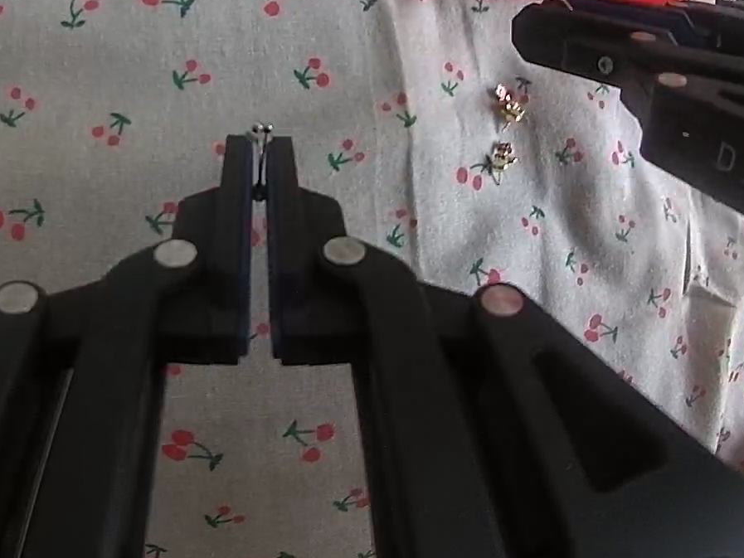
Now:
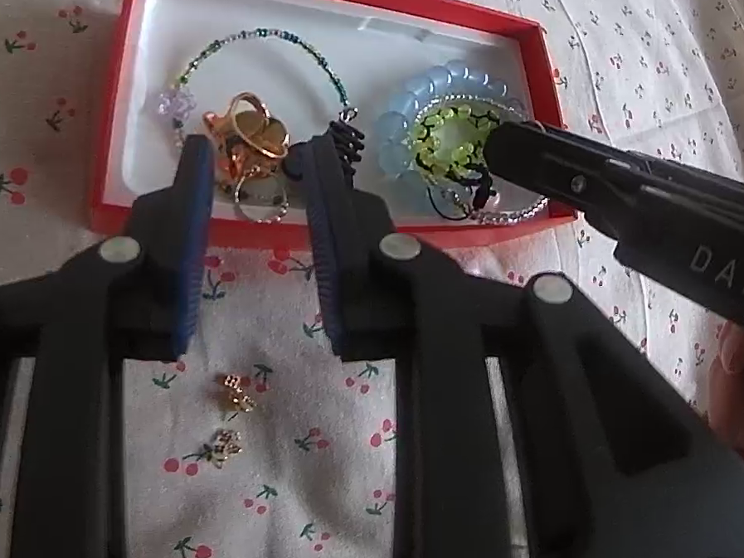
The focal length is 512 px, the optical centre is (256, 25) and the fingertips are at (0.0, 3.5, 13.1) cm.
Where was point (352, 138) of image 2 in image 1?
out of view
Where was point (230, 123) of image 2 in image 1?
out of view
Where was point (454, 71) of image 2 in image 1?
out of view
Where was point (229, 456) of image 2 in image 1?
[506, 168]
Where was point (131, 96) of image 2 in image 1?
out of view
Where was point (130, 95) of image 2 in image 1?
out of view
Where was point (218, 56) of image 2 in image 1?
out of view
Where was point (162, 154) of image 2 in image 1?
out of view
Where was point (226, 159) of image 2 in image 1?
out of view
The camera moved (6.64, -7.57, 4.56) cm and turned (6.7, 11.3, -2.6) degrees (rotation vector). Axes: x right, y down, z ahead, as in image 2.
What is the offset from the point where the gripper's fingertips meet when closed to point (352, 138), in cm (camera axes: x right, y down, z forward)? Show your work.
Match in image 1: out of view, so can't triangulate
Depth by eye ~ 15.5 cm
Right of the camera = (x - centre x) * depth / focal length = (352 - 256) * 15.5 / 512 = 2.9 cm
Down from the camera = (y - centre y) * depth / focal length = (138 - 25) * 15.5 / 512 = 3.4 cm
From the fingertips = (right, down, depth) - fingertips = (2.9, 3.4, 15.5) - (0.0, 3.5, 13.1) = (2.9, -0.1, 2.4) cm
If I closed now, would that point be between the fingertips? no
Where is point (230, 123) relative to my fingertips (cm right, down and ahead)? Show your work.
Match in image 1: out of view, so can't triangulate
Depth by eye ~ 15.4 cm
Right of the camera = (x - centre x) * depth / focal length = (230 - 256) * 15.4 / 512 = -0.8 cm
Down from the camera = (y - centre y) * depth / focal length = (123 - 25) * 15.4 / 512 = 2.9 cm
From the fingertips = (right, down, depth) - fingertips = (-0.8, 2.9, 15.4) - (0.0, 3.5, 13.1) = (-0.8, -0.6, 2.3) cm
If I closed now, would that point be between the fingertips? no
